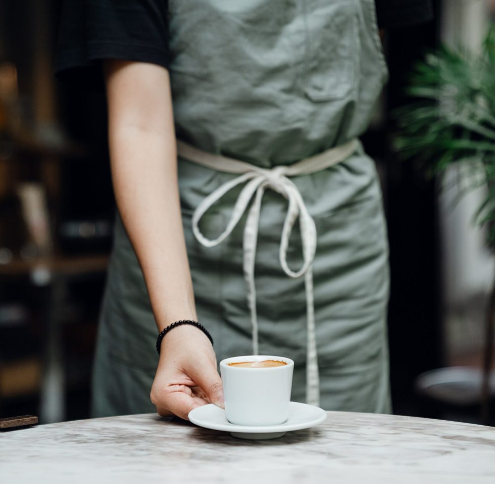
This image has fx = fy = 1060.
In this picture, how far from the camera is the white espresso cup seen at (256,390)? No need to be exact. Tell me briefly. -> Looks like 0.9 m.
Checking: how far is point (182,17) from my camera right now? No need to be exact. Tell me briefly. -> Depth: 1.3 m.
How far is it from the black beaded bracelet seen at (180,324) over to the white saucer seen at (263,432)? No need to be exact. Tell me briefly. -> Roughly 0.2 m in a straight line.
